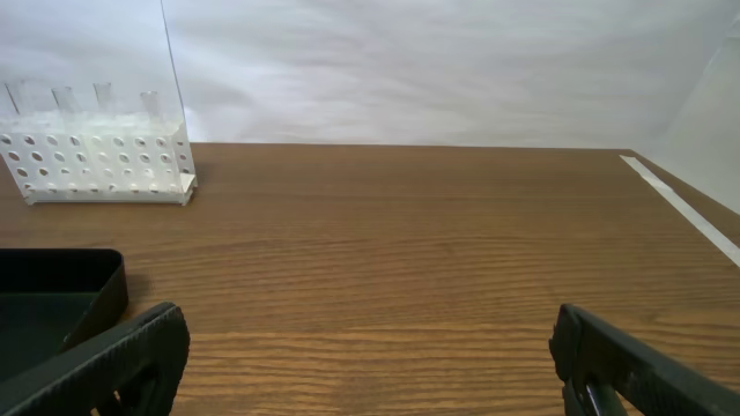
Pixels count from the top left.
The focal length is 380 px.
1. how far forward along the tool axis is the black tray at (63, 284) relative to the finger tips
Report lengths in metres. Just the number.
0.140
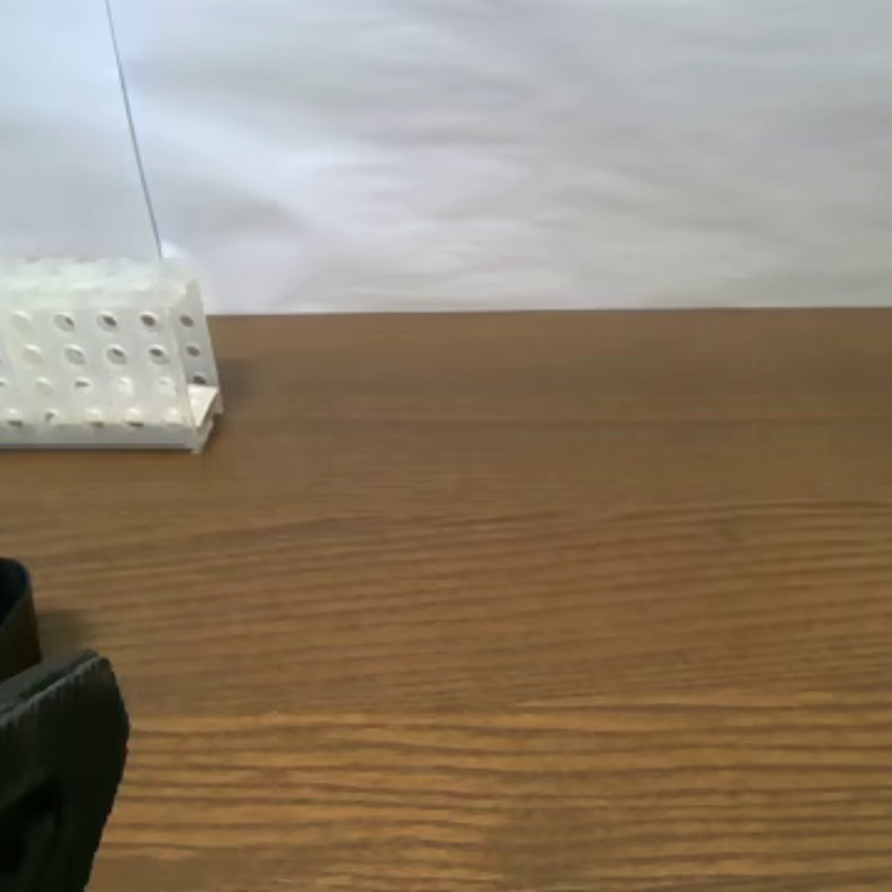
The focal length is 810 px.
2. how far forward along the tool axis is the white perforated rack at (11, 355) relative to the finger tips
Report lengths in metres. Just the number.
0.298
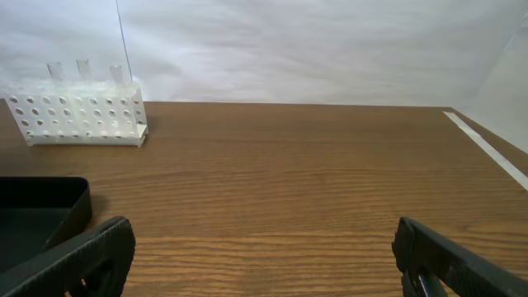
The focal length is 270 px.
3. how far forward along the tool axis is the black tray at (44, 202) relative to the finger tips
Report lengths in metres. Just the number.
0.141
